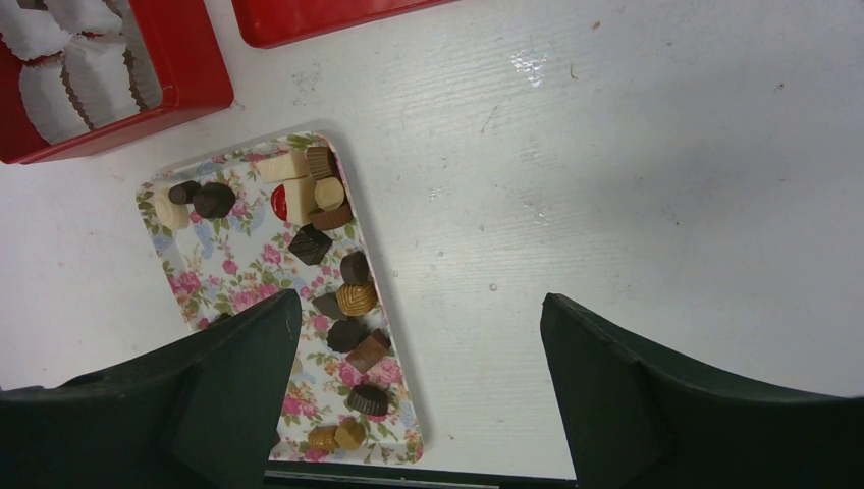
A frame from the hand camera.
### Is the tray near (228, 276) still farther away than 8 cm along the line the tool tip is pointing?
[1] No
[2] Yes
2

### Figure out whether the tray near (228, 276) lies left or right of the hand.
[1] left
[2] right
1

